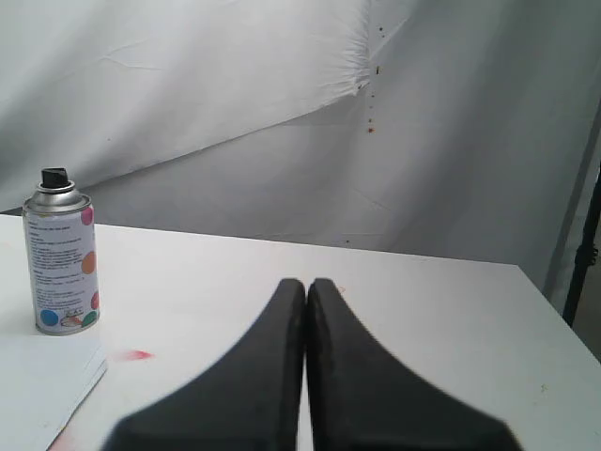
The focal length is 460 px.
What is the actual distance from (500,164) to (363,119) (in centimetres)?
31.6

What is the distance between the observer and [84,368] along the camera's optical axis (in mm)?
416

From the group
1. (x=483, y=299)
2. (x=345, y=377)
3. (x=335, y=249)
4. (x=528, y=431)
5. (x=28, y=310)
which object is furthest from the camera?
(x=335, y=249)

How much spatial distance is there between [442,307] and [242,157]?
0.552m

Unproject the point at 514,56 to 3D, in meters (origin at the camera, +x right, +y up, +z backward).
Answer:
(0.430, 0.302, -0.937)

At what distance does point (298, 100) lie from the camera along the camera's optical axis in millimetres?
948

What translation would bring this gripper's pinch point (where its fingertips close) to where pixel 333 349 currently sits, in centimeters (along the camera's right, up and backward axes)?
(0.4, 0.9, 3.9)

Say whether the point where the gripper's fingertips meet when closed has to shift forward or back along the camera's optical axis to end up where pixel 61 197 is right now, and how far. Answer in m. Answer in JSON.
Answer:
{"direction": "forward", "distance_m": 0.308}

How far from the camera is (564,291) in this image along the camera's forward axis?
3.533 ft

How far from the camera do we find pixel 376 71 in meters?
0.942

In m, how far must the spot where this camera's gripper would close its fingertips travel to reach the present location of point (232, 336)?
0.384

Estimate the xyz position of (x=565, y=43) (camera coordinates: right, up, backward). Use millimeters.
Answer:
(529, 326, -930)

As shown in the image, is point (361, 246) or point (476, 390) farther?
point (361, 246)

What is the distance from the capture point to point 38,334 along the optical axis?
0.461m

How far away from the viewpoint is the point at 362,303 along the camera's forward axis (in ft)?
1.867

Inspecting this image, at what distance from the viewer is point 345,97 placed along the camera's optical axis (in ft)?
3.134

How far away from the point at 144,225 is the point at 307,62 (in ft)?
1.604

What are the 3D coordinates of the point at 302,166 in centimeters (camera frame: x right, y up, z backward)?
(0.6, 8.8, -100.2)

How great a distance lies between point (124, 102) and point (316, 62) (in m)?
0.385

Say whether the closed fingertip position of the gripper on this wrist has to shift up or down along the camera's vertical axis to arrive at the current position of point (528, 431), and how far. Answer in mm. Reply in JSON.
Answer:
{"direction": "down", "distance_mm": 157}

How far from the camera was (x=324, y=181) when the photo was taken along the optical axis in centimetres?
101.8

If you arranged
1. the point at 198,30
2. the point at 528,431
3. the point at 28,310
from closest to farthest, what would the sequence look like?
the point at 528,431 < the point at 28,310 < the point at 198,30

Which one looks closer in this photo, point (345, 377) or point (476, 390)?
point (345, 377)

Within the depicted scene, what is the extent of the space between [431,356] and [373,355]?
44.0 centimetres

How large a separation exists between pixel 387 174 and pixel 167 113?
0.478 meters

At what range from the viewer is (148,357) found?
0.443m

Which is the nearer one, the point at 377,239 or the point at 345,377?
the point at 345,377
